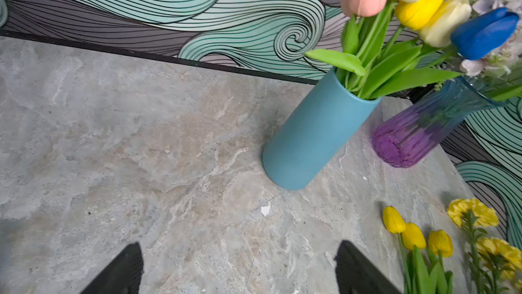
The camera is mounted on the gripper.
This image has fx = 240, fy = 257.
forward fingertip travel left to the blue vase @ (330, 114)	21 centimeters
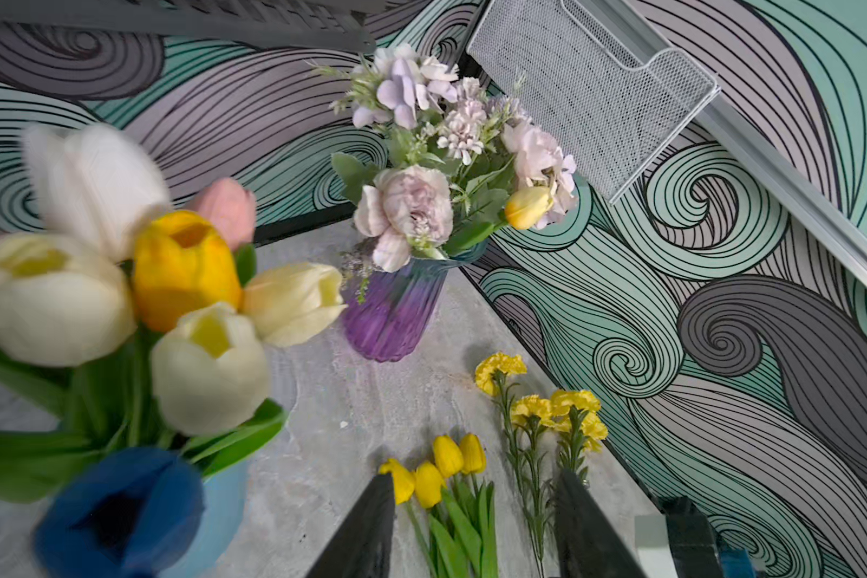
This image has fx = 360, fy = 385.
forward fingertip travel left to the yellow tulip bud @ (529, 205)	26 centimeters
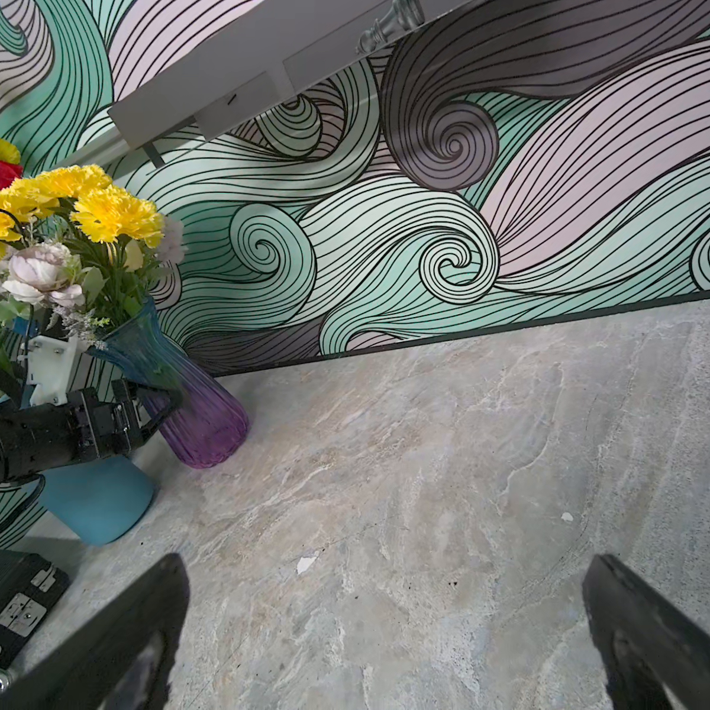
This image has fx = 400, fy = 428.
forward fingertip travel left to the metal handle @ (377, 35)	30 centimeters
